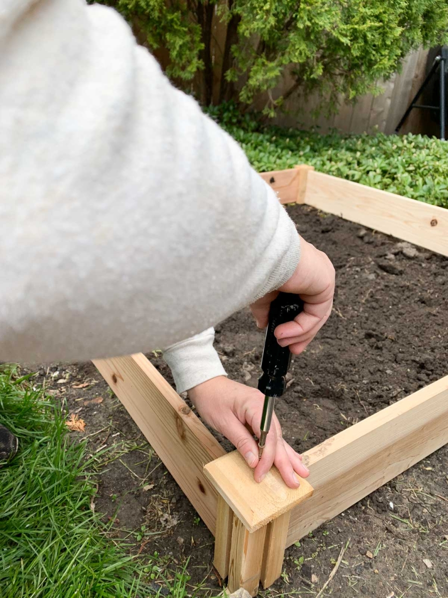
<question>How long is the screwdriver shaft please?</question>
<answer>0.10 metres</answer>
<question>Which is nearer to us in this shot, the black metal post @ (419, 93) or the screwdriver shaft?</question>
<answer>The screwdriver shaft</answer>
